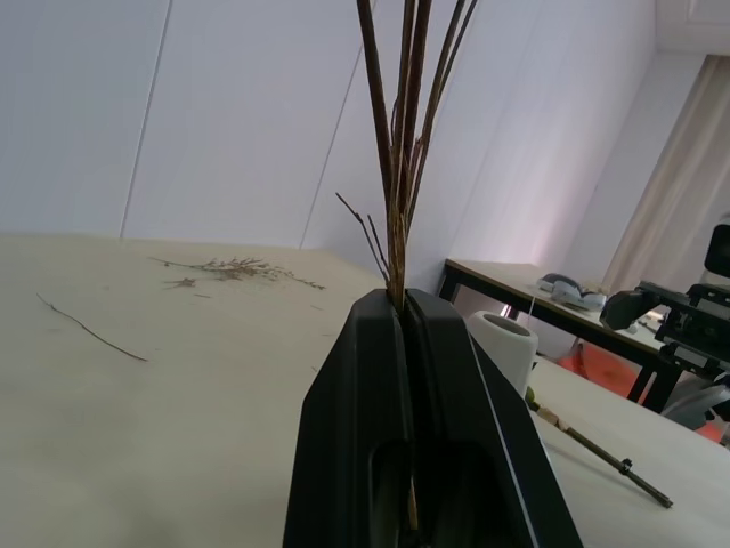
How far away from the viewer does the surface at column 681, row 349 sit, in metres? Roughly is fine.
0.28 m, roughly.
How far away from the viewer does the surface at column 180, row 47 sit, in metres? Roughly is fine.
0.58 m, roughly.
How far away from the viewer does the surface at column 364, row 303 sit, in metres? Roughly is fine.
0.08 m, roughly.
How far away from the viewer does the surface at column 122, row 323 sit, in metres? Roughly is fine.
0.39 m, roughly.
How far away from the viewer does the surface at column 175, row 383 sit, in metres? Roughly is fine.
0.34 m, roughly.
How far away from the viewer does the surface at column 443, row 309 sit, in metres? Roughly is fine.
0.08 m, roughly.
